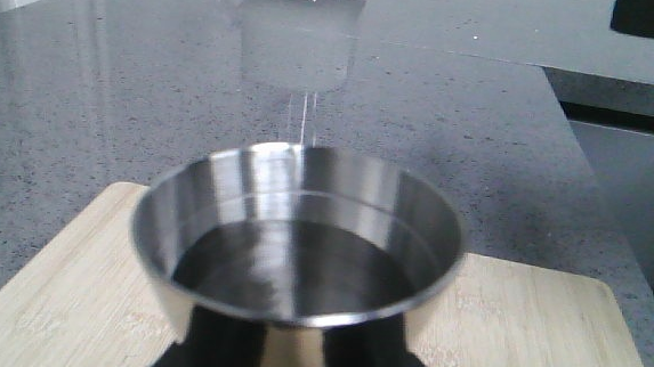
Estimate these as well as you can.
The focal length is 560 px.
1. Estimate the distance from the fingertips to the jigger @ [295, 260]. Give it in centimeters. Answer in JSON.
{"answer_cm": 2.2}
